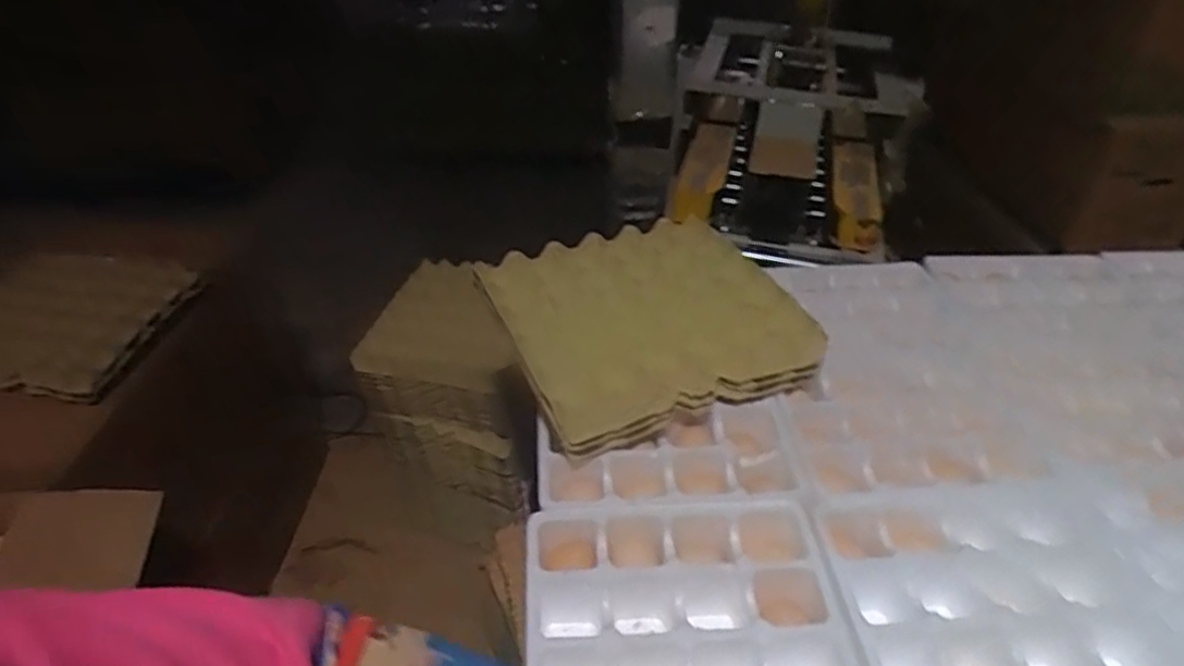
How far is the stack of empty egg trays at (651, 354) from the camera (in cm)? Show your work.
Edge pixels: (544, 418), (818, 322)
Physical size: about 31.9 cm
Size in pixels = sqrt((818 - 544)^2 + (418 - 322)^2) = 290 px
Focal length: about 730 px
Distance = focal length * physical size / size in pixels = 730 * 31.9 / 290 = 80.3 cm
